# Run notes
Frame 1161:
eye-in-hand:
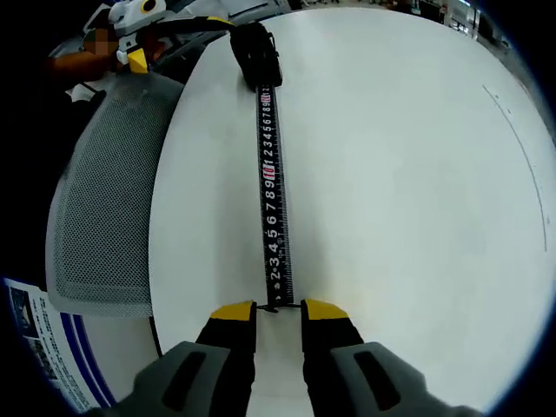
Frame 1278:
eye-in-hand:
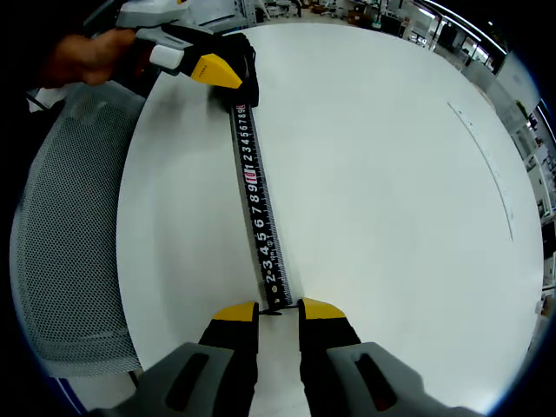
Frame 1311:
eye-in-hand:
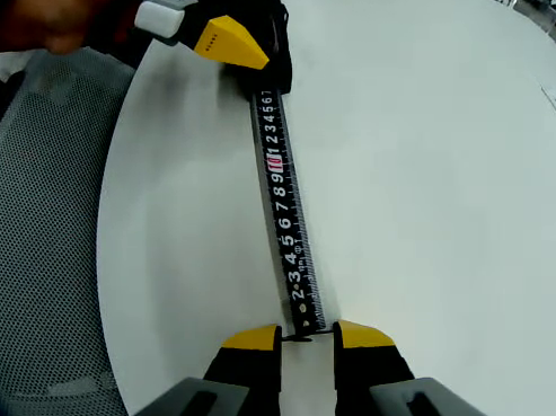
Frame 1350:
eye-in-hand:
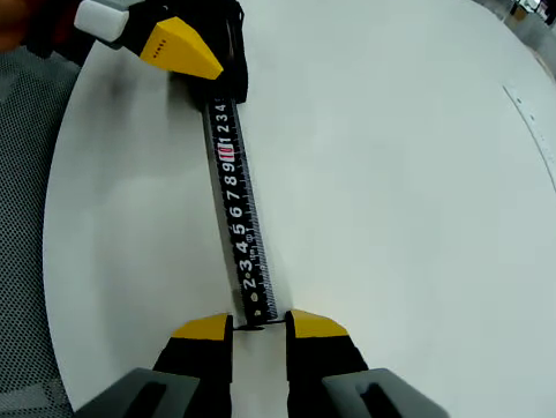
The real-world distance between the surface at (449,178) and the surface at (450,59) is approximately 19.6 centimeters.
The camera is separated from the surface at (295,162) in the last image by 15.7 centimeters.
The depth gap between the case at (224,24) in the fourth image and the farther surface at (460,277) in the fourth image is 2.0 centimeters.
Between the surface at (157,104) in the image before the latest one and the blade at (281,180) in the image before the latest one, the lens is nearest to the blade at (281,180) in the image before the latest one.
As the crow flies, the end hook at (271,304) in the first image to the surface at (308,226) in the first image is 6.4 centimeters.
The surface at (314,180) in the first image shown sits 14.6 centimeters from the camera.
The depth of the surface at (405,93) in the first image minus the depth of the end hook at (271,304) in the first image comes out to 2.1 centimeters.
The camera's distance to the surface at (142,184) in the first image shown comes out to 22.2 centimeters.
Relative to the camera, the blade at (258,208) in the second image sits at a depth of 14.3 centimeters.
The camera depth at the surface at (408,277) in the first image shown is 10.8 centimeters.
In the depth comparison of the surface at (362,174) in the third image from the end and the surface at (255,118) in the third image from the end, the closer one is the surface at (362,174) in the third image from the end.
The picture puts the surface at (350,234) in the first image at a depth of 12.8 centimeters.
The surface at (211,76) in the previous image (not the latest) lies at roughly 21.0 centimeters from the camera.
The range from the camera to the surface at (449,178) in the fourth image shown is 15.7 centimeters.
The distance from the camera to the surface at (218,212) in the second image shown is 14.9 centimeters.
